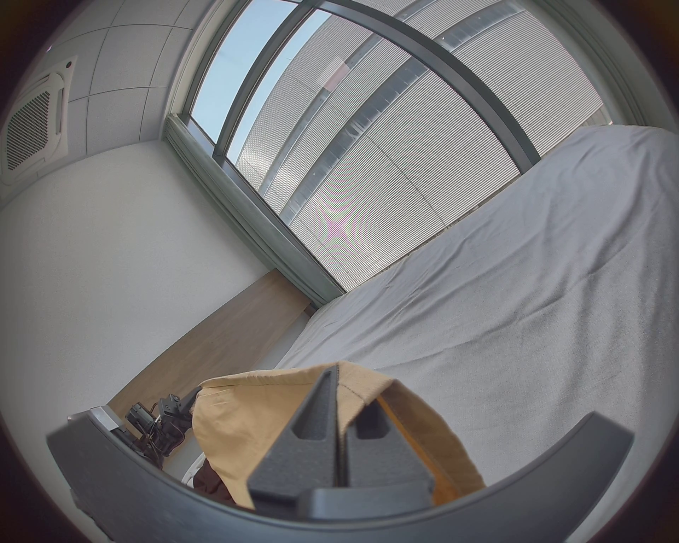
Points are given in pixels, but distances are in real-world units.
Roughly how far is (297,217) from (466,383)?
131.4 cm

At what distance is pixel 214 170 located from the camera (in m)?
1.157

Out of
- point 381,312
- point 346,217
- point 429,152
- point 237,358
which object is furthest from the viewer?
point 346,217

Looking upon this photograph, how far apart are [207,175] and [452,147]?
170.8 cm

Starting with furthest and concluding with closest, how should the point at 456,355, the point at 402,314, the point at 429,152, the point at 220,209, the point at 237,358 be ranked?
1. the point at 220,209
2. the point at 237,358
3. the point at 429,152
4. the point at 402,314
5. the point at 456,355

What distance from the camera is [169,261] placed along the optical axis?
94.1cm

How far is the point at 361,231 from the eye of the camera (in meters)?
1.138

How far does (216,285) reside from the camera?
1.097 meters

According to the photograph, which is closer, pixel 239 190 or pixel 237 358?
pixel 237 358

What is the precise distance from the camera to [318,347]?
0.751m

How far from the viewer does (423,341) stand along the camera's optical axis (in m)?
0.352

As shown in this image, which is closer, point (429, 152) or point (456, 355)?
point (456, 355)

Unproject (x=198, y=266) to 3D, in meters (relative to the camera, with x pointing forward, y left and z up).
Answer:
(1.067, 0.963, 0.036)

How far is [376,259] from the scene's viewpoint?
3.866ft

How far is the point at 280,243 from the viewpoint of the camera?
1.237 meters

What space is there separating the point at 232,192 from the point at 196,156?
0.558m

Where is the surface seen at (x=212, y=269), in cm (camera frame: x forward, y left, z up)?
(113.4, 88.7, 1.7)

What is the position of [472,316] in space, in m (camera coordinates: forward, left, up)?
(0.298, -0.256, -0.086)

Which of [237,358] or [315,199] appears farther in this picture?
[315,199]

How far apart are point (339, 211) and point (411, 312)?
2.789ft

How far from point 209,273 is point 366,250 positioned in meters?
1.085

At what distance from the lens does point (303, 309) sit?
133.4cm

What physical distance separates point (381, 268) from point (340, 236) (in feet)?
1.125
